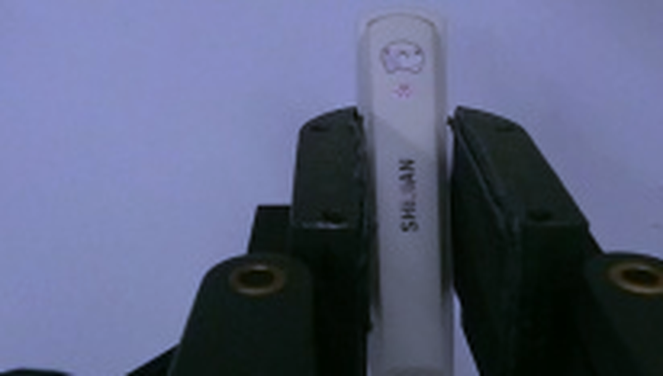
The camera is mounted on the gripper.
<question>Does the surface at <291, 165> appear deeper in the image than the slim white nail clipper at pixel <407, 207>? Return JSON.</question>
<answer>{"value": true}</answer>
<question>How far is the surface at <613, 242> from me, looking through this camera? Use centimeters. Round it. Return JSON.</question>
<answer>{"value_cm": 15}</answer>
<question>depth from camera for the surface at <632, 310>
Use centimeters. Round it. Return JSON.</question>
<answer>{"value_cm": 6}</answer>
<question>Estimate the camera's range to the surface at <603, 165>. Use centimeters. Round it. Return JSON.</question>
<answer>{"value_cm": 15}</answer>
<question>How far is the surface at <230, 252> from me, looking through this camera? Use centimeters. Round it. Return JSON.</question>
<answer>{"value_cm": 15}</answer>
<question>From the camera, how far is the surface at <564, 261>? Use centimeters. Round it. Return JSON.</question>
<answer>{"value_cm": 7}</answer>
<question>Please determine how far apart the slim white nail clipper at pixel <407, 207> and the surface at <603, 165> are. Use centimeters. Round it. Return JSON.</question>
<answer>{"value_cm": 8}</answer>
